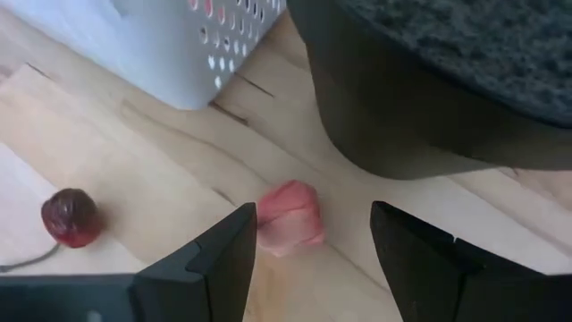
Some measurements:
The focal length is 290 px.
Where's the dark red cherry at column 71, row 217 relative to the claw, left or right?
left
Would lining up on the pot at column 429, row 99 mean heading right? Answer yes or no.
Yes
